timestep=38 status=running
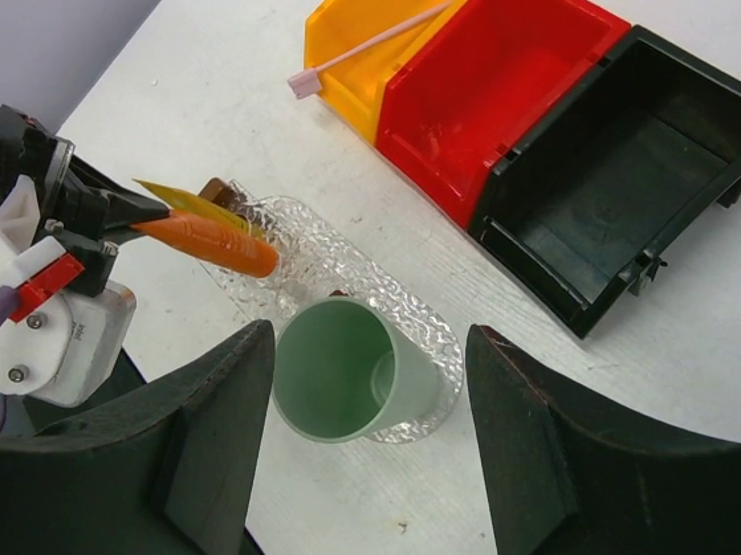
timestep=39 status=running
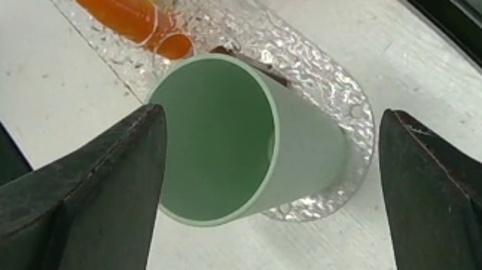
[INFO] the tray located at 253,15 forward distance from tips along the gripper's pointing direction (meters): 0.232
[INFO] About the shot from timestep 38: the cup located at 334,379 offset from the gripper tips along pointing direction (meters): 0.105
